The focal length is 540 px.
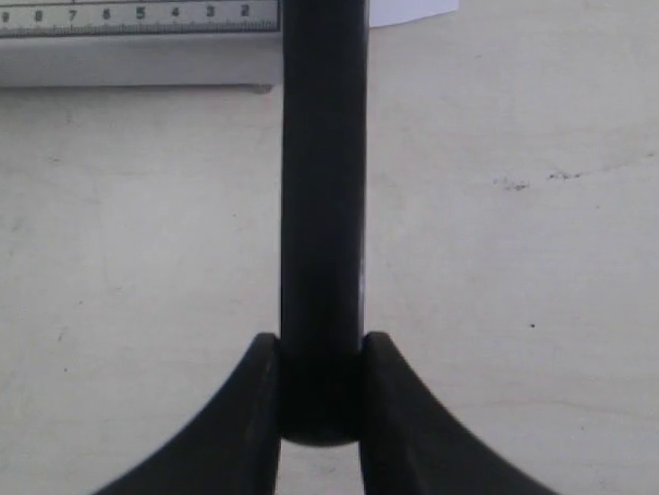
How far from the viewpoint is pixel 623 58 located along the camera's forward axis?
0.597 ft

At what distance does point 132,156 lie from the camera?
0.187 metres

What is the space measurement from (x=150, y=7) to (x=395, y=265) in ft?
0.356

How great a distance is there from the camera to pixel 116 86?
0.618ft

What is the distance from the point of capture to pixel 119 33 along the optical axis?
0.494ft

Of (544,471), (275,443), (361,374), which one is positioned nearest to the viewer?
(275,443)

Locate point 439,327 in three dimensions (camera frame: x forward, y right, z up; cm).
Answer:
(17.9, 3.6, -2.6)

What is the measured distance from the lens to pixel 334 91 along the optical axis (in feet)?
0.375

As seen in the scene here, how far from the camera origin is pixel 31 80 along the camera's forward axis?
0.177 m

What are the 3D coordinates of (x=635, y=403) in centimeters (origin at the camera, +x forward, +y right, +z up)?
(17.4, 9.6, -4.9)

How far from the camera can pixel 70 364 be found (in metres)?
0.183

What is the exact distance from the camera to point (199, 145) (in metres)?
0.186

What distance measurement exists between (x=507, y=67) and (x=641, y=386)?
0.112m

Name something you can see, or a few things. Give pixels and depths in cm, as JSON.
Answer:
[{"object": "board", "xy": [119, 17], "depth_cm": 15.1}, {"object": "cutter blade", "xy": [324, 185], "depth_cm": 11.3}]

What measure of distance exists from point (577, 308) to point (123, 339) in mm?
150

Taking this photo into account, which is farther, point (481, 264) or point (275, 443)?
point (481, 264)

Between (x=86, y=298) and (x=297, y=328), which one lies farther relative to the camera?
(x=86, y=298)
